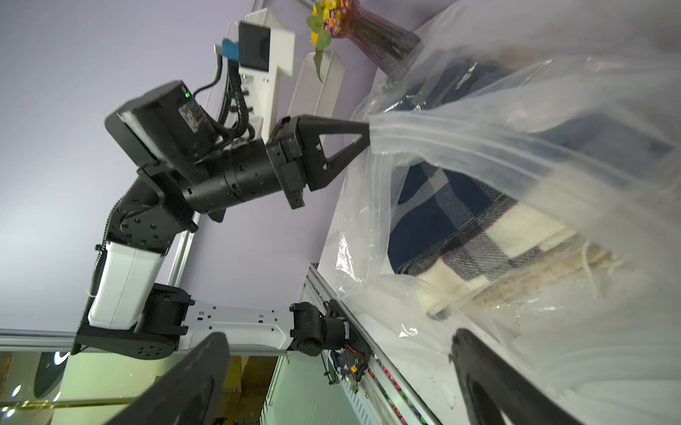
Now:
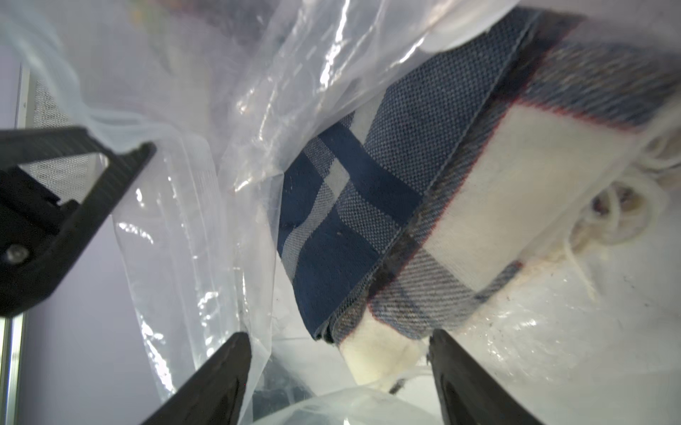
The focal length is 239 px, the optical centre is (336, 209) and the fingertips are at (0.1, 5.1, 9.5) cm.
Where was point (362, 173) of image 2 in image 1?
[457, 180]
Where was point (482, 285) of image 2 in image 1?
[514, 255]
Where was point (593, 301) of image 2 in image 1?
[597, 302]
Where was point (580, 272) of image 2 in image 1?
[591, 280]
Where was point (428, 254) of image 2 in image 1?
[487, 235]
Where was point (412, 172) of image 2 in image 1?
[489, 187]
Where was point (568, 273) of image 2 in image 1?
[585, 281]
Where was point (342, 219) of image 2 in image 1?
[438, 203]
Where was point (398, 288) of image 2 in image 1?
[462, 250]
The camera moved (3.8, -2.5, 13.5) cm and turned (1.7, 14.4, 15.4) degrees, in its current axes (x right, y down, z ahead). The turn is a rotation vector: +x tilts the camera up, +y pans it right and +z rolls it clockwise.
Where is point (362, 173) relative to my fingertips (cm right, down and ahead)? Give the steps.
In image 1: (457, 180)
Lens distortion: small, but non-square pixels can throw off triangulation
Depth by eye ≈ 15.9 cm
Right of the camera ≈ 1.8 cm
Down from the camera ≈ -2.2 cm
From the fingertips = (right, down, depth) − fingertips = (1.8, -2.2, 15.9) − (0.1, 5.1, 9.5) = (1.7, -7.3, 6.4) cm
Would closing now pinch that exact spot? no
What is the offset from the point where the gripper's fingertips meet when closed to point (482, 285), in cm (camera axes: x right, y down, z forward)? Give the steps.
In image 1: (514, 255)
Lens distortion: small
With the camera's turn undone = (514, 255) rotated by (-1.7, -14.4, -15.4) degrees = (440, 220)
Disparity in y = 220 − 285 = -65 px
Pixels from centre = 220 − 209 = 11 px
Depth = (focal length × move down − pixels from centre × move ahead) / disparity = (239 × (-2.5) − 11 × 13.5) / (-65) = (-597.5 − 148.5) / (-65) = -746 / (-65) = 11.5 cm
Right of the camera ≈ 7.1 cm
Down from the camera ≈ 3.5 cm
From the fingertips = (right, down, depth) − fingertips = (7.1, 3.5, 11.5) − (0.1, 5.1, 9.5) = (7.0, -1.6, 2.0) cm
Would closing now pinch that exact spot? no
